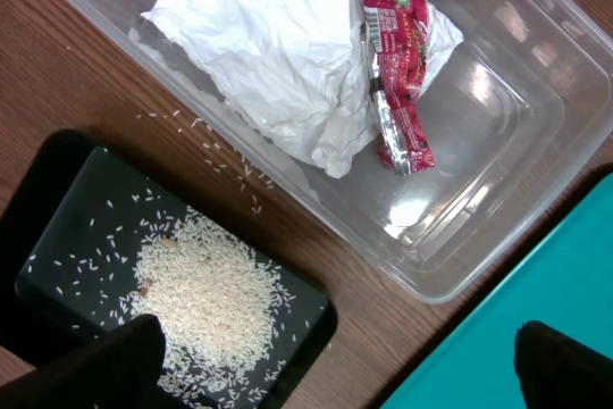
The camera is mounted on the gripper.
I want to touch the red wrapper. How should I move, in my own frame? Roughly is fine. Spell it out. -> Four centimetres to the right, eight centimetres up, twenty-three centimetres forward
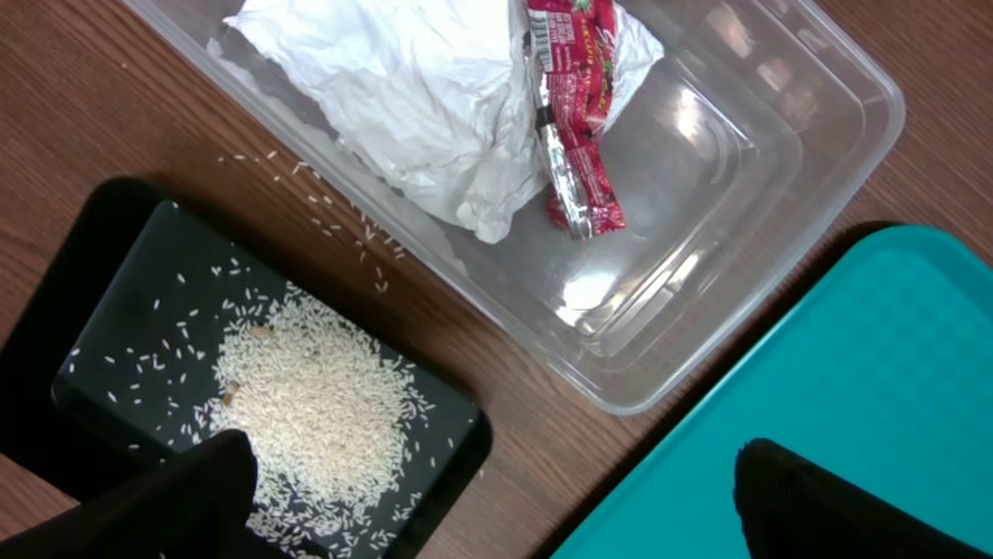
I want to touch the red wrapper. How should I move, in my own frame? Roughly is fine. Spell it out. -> Four centimetres to the right, eight centimetres up, twenty-three centimetres forward
